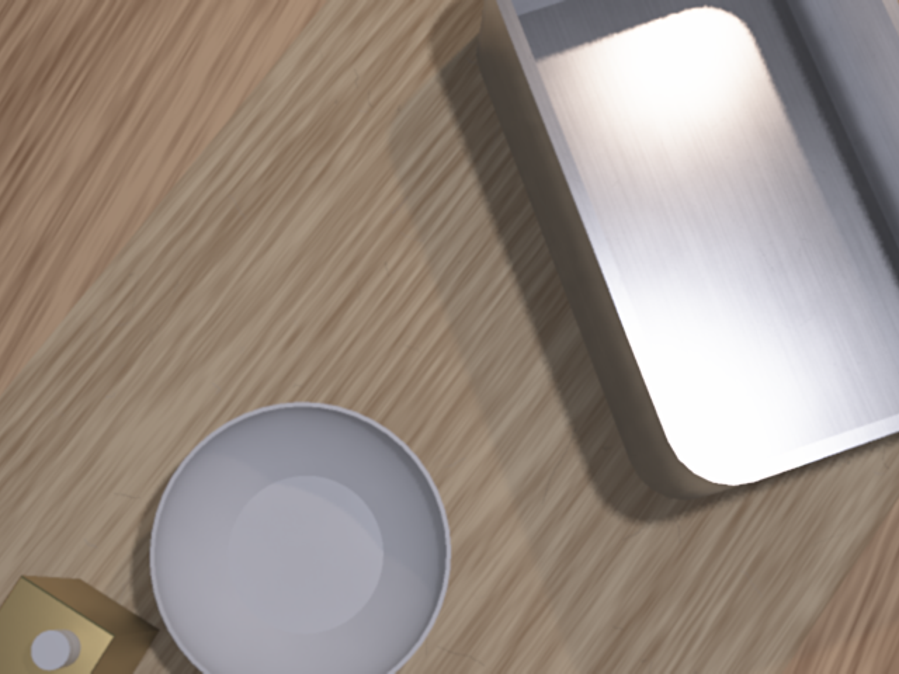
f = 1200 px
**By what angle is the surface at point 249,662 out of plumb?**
about 46°

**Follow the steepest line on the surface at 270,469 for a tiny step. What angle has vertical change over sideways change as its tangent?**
about 34°

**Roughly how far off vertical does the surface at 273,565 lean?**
about 90°

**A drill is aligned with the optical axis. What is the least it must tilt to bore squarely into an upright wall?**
about 77°

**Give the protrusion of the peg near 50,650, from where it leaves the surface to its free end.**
about 0.5 in

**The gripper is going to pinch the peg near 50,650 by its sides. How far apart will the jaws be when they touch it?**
about 0.4 in

